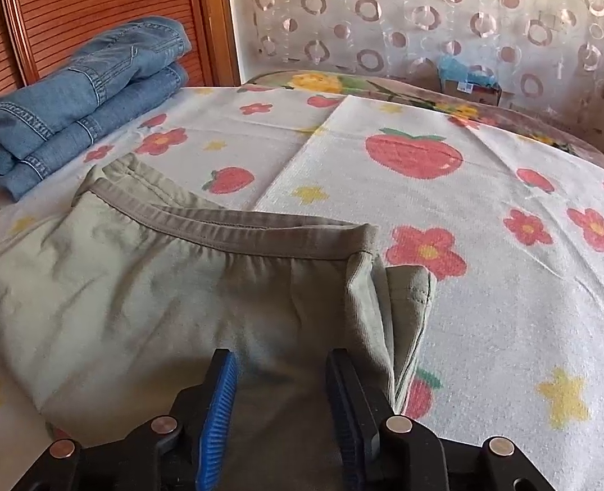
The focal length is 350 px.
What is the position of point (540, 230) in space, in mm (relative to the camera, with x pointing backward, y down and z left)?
(-205, -14, -168)

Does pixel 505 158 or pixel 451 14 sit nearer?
pixel 505 158

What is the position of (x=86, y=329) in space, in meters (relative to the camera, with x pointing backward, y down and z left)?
(-0.140, 0.038, 0.102)

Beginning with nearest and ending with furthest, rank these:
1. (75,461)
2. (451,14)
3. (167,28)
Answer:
(75,461)
(167,28)
(451,14)

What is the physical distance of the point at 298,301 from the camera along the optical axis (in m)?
0.151

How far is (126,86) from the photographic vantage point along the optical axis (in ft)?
1.134

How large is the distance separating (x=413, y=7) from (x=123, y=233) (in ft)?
6.404

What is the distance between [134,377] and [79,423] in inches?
1.41

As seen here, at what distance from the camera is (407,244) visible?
19.6 cm

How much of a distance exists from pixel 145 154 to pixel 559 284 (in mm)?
340

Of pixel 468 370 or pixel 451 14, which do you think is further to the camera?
pixel 451 14

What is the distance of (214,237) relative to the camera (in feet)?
0.586

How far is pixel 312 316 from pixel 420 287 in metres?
0.049

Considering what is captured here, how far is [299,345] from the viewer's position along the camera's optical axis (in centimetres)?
13.8

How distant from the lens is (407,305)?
0.142 m

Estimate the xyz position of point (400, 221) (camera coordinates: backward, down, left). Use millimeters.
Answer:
(-211, -15, -61)

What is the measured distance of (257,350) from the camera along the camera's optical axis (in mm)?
137

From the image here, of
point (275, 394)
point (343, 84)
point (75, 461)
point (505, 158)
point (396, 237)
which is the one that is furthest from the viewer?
point (343, 84)

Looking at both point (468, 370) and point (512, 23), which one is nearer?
point (468, 370)

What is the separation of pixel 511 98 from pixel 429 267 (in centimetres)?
191.7

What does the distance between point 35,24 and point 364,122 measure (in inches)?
34.16

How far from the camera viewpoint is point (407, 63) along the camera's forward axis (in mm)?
1707

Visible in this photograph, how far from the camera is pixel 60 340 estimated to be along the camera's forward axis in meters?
0.131
